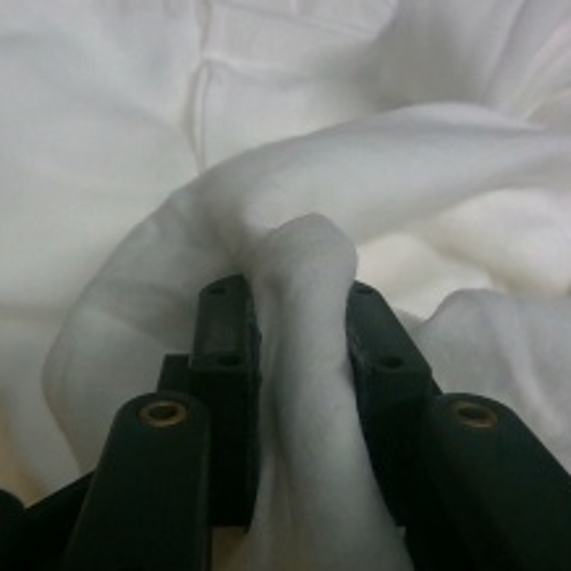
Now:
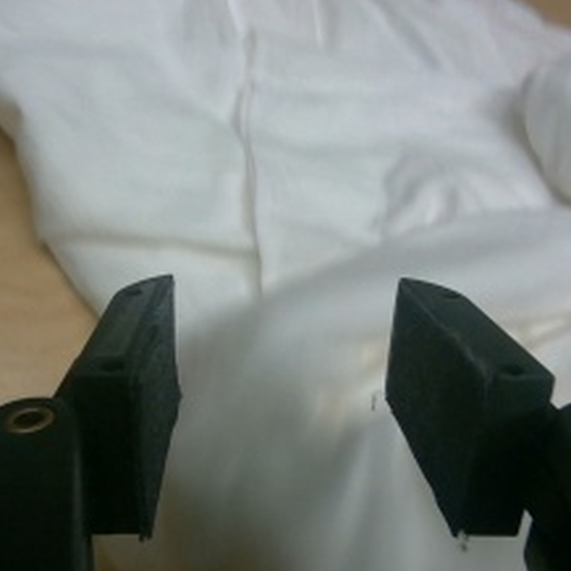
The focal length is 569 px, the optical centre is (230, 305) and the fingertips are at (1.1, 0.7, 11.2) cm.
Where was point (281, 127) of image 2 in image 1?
[247, 126]
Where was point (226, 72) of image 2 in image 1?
[175, 50]
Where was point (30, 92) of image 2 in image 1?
out of view
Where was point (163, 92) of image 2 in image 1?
[90, 91]
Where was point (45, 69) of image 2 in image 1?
out of view
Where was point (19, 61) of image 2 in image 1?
out of view
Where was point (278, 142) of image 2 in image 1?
[243, 147]
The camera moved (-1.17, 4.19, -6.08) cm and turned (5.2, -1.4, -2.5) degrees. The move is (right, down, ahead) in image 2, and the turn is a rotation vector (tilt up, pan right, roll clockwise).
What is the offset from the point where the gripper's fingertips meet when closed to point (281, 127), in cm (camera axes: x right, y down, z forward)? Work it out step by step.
Match in image 1: (247, 126)
Lens distortion: small
Without the rotation = (247, 126) rotated by (-5.2, 1.4, 2.5) degrees = (267, 182)
Disparity in y = 182 - 127 = 55 px
Pixels from centre = 182 - 305 = -123 px
Depth = (focal length · move down - pixels from centre · move ahead) / disparity = (569 · 4.19 - (-123) · (-6.08)) / 55 = (2384.11 - 747.84) / 55 = 1636.27 / 55 = 29.8 cm
Right of the camera = (x - centre x) · depth / focal length = (281 - 230) · 29.8 / 569 = 2.7 cm
Down from the camera = (y - centre y) · depth / focal length = (127 - 305) · 29.8 / 569 = -9.3 cm
Offset = (right, down, depth) - fingertips = (2.7, -9.3, 29.8) - (1.1, 0.7, 11.2) = (1.6, -10.0, 18.6) cm
Between the fingers? no
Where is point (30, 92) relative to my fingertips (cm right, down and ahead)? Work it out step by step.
Match in image 1: out of view, so can't triangulate
Depth by eye ≈ 26.0 cm
Right of the camera = (x - centre x) · depth / focal length = (30 - 230) · 26.0 / 569 = -9.1 cm
Down from the camera = (y - centre y) · depth / focal length = (92 - 305) · 26.0 / 569 = -9.7 cm
Offset = (right, down, depth) - fingertips = (-9.1, -9.7, 26.0) - (1.1, 0.7, 11.2) = (-10.2, -10.4, 14.8) cm
Between the fingers? no
